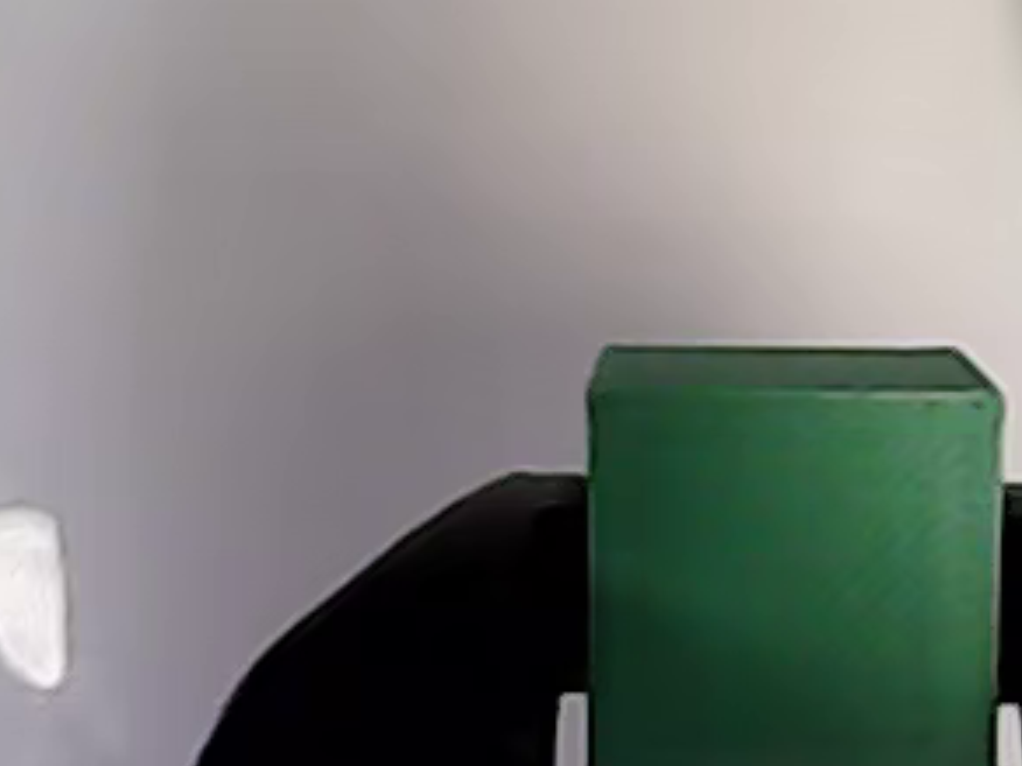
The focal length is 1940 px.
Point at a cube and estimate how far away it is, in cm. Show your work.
Position in the image: (799, 508)
Opposite edges: (594, 568), (997, 572)
Size in the image = √((997 − 594)² + (572 − 568)²) = 403 px
Actual size ≈ 2.2 cm
Distance = focal length × actual size / size in the image = 1940 × 2.2 / 403 = 10.6 cm
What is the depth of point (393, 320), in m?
0.182
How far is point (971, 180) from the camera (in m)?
0.166
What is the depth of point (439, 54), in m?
0.179
